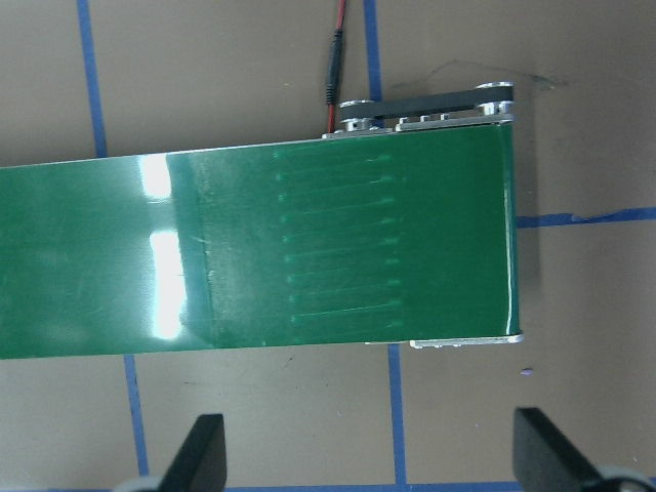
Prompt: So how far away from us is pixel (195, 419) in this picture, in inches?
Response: The camera is 17.3 inches from pixel (195, 419).

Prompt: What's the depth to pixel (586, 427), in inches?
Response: Its depth is about 16.3 inches.

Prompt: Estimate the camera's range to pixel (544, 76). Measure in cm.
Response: I'd say 37.8 centimeters.

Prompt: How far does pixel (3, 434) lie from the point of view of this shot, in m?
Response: I'd estimate 0.457 meters.

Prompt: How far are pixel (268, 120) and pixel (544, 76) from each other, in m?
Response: Best guess: 0.227 meters.

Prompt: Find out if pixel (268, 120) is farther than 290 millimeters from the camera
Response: Yes.

